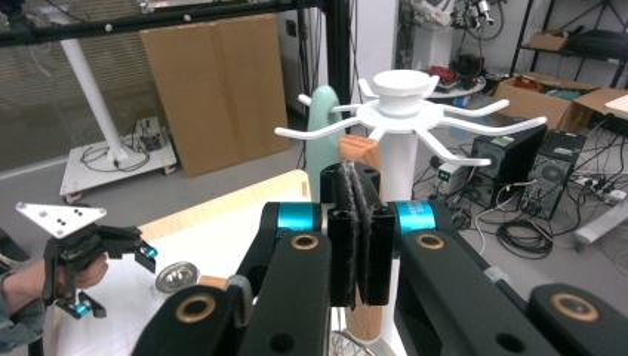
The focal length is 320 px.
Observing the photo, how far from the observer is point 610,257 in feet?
4.455

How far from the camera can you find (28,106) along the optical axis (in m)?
2.136

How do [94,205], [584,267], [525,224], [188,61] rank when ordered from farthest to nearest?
[94,205], [188,61], [525,224], [584,267]

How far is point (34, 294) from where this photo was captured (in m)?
0.451

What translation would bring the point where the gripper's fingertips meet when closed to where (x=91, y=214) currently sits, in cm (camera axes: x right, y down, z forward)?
(-31.6, 4.5, 32.8)

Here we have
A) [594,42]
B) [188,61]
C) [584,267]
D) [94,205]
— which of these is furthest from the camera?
[594,42]

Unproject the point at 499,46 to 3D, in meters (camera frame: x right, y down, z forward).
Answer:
(1.649, -1.159, 2.844)

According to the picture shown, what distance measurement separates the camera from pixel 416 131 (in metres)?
0.142

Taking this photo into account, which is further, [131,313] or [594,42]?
[594,42]

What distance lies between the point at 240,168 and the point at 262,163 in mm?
149

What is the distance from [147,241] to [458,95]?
8.605 feet

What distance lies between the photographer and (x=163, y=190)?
6.487 feet

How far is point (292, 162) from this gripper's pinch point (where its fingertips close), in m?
2.057

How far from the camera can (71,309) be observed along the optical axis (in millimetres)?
399

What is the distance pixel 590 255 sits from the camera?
1.370 m

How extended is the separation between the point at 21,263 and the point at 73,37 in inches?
47.95

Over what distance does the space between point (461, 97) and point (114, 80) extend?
266.8cm

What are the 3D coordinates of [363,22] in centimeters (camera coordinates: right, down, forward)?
(33.6, -105.2, 219.2)

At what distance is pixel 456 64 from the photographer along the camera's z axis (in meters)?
3.001

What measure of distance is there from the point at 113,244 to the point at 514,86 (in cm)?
264.0

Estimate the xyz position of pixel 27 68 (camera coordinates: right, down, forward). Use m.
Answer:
(-1.833, -0.690, 2.044)

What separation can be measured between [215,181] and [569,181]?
202.8cm

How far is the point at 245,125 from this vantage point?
207.9 centimetres

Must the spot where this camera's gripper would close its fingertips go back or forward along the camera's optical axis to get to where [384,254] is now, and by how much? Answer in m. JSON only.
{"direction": "back", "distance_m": 0.029}

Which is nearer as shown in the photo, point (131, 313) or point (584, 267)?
point (131, 313)

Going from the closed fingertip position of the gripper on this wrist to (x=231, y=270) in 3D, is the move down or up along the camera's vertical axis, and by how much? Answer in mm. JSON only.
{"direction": "down", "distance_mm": 171}

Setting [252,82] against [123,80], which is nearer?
[252,82]
